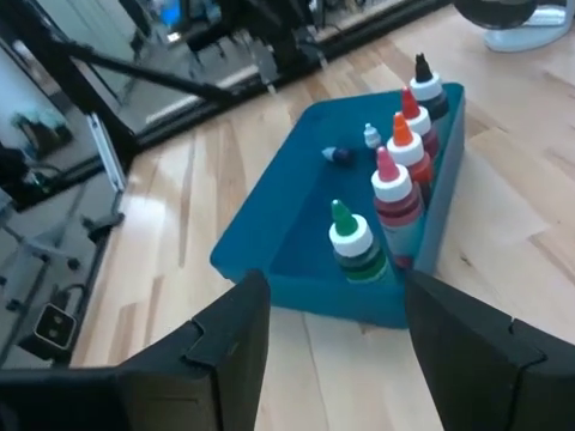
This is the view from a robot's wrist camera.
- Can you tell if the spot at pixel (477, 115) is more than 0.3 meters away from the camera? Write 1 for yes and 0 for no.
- 1
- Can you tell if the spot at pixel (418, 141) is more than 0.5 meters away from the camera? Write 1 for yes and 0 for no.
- 0
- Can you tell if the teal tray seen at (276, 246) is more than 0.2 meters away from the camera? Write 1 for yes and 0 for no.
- 1
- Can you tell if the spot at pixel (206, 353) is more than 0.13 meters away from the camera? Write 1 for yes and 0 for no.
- 0
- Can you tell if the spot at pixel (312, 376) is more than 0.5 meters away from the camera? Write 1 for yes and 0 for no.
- 0
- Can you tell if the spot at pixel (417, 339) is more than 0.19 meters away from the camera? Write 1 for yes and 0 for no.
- 0
